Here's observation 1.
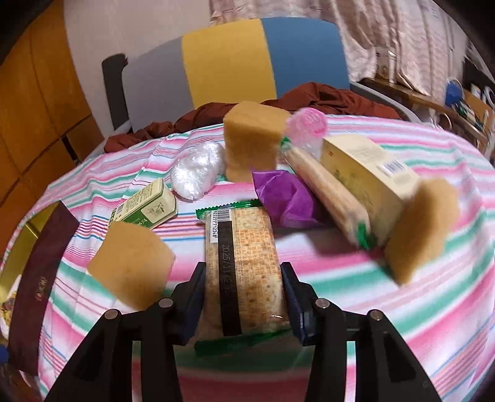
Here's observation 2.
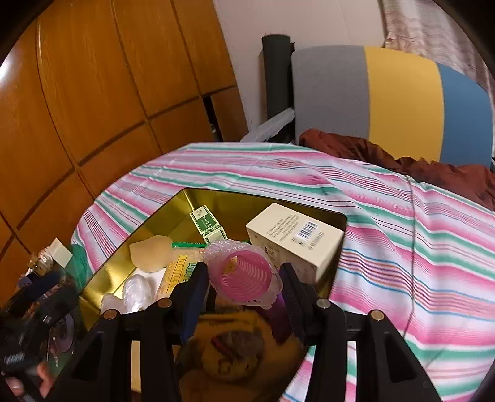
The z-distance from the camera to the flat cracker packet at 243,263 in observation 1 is 11 cm.
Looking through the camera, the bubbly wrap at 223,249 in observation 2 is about 13 cm away.
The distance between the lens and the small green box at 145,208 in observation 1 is 16 cm.
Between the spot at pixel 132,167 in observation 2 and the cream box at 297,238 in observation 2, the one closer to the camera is the cream box at 297,238 in observation 2.
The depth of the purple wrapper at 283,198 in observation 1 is 13 cm.
